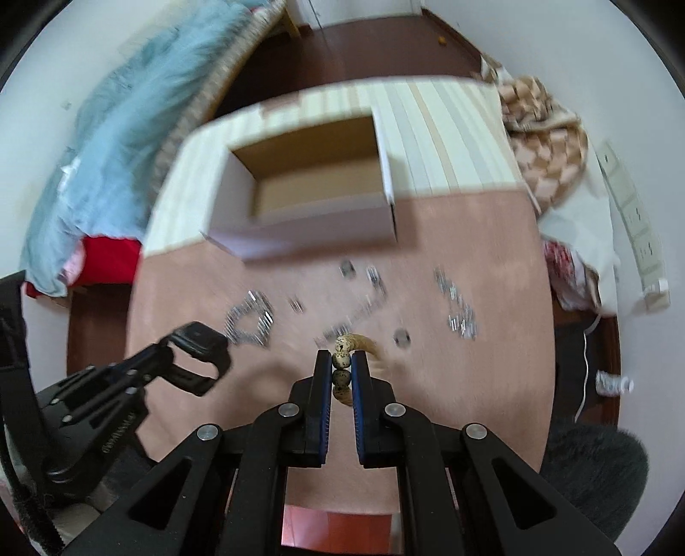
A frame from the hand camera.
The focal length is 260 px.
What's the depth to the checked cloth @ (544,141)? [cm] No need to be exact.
Approx. 46 centimeters.
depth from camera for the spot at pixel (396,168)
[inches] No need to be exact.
Approx. 11 inches.
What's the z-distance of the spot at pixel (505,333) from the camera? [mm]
Approx. 204 millimeters.
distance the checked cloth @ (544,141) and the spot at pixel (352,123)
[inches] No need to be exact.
Approx. 24 inches.
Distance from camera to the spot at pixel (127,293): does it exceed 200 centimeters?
No.
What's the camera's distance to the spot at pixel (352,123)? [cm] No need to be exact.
Approx. 24 centimeters.
